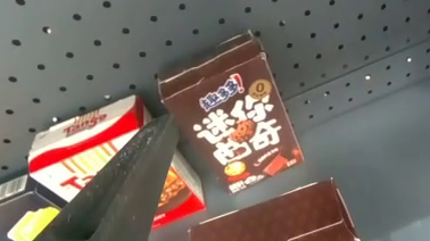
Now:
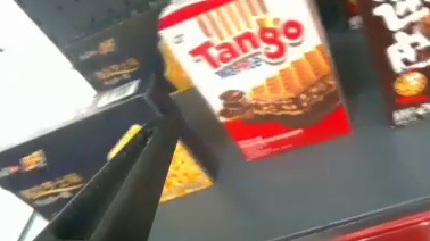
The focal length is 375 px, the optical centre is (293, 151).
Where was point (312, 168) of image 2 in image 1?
out of view
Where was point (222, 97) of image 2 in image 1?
out of view
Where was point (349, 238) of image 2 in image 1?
out of view
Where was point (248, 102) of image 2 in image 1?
out of view
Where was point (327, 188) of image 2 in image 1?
out of view
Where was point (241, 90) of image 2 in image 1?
out of view
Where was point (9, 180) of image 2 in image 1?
out of view
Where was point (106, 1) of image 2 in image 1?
out of view
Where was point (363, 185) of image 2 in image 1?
out of view
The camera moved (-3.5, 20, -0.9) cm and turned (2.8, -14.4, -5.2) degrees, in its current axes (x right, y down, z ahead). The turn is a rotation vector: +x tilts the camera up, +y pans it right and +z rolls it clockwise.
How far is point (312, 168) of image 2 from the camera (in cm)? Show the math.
Same point in image 1: out of view, so can't triangulate
Depth ≈ 30.1 cm
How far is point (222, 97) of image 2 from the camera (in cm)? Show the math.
Same point in image 1: out of view, so can't triangulate
Depth ≈ 28.1 cm
